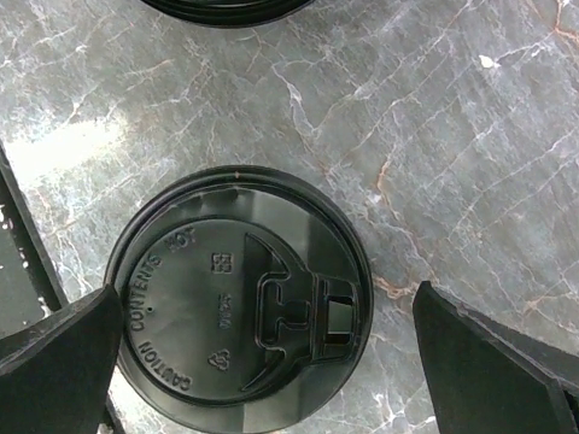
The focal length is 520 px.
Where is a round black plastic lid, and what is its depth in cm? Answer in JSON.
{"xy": [241, 271], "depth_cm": 15.6}
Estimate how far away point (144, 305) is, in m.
0.156
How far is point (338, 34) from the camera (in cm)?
17.0
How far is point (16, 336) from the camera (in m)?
0.105
